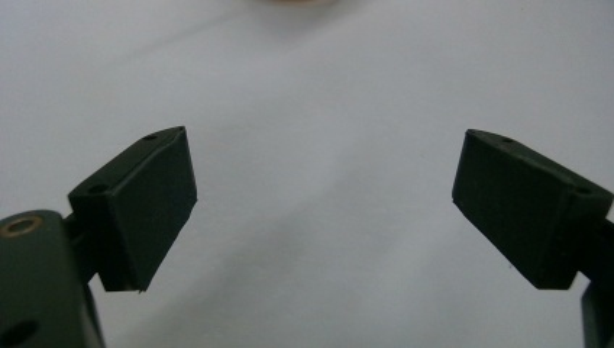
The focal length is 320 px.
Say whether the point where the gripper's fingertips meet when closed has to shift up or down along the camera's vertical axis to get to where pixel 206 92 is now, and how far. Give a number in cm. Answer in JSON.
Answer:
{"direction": "up", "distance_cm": 4.4}

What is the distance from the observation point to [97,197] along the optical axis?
6.2 centimetres

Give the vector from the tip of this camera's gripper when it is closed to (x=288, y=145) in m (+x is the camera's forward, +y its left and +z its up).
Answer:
(0.064, 0.015, 0.011)

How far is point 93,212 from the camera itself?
0.208 feet

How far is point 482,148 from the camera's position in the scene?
3.36 inches

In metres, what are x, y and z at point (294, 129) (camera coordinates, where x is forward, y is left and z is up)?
(0.177, 0.007, 0.025)

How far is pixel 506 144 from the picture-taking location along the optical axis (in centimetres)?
8.3

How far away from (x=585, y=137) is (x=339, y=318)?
19.1cm

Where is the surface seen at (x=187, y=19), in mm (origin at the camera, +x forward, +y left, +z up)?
(215, 82, 107)

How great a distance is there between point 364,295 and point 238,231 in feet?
0.208

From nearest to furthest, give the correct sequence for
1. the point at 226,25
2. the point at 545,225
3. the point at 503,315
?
the point at 545,225 < the point at 503,315 < the point at 226,25

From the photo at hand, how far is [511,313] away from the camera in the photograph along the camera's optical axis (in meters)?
0.139

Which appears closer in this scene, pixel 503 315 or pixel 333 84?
pixel 503 315

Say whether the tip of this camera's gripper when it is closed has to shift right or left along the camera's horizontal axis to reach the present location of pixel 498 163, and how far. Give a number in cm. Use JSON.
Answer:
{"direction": "right", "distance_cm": 4.5}

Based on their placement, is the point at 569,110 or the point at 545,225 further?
the point at 569,110

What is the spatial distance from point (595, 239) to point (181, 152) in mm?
101

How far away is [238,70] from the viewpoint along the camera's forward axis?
196 millimetres

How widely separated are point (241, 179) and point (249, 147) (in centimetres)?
2.0

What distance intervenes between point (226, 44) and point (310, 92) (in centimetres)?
6.7

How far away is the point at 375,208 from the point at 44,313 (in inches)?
5.31

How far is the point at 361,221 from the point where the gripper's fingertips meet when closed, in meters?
0.058

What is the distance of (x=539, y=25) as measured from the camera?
9.68 inches

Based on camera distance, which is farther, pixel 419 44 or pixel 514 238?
pixel 419 44

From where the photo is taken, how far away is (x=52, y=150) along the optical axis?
158 millimetres

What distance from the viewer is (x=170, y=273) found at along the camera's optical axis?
0.441 feet

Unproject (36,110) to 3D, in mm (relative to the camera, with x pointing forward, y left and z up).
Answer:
(169, 146, 34)

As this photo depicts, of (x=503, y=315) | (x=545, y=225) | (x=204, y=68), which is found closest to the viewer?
(x=545, y=225)
